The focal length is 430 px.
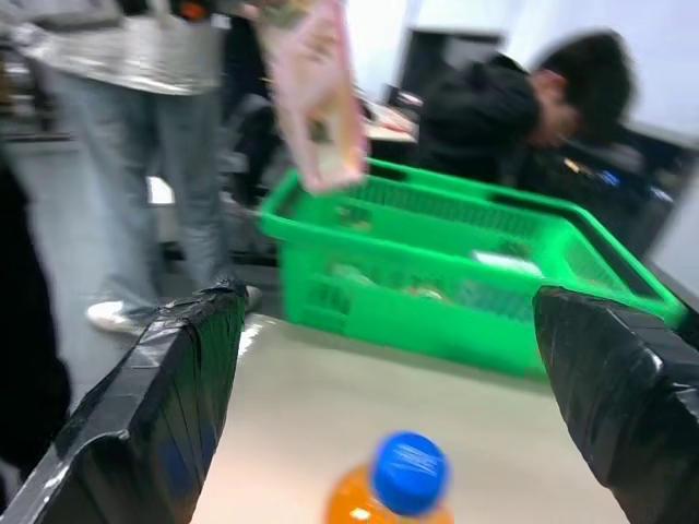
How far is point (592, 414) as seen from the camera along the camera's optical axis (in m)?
0.078

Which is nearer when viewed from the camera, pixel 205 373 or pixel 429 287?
pixel 205 373

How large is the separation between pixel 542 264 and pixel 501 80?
1.419 ft

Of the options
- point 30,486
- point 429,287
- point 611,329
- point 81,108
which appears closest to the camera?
point 30,486

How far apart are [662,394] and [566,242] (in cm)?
65.7

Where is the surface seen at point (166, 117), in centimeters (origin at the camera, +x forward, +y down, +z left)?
(109.2, -36.7, 46.0)

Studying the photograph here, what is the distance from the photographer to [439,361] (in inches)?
18.64

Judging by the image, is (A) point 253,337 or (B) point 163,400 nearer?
(B) point 163,400

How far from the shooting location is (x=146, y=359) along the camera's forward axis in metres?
0.064

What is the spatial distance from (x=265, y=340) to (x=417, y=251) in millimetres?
188

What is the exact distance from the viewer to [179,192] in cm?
123.3

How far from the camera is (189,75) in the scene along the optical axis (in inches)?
40.71

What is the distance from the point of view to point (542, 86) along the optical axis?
3.048 feet

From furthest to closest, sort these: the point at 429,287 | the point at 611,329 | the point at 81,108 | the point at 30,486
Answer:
the point at 81,108 > the point at 429,287 > the point at 611,329 > the point at 30,486

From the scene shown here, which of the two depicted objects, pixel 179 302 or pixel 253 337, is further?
pixel 253 337

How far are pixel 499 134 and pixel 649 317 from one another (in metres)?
0.922

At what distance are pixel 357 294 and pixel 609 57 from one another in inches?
33.75

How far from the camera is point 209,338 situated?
78 millimetres

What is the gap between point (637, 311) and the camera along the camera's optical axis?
7.6 cm

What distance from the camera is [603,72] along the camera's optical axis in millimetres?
925

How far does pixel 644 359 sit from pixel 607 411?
0.51 inches

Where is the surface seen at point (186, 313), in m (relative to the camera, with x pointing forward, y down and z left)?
(0.076, 0.009, 0.028)

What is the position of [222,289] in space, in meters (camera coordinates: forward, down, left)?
(0.095, 0.006, 0.027)
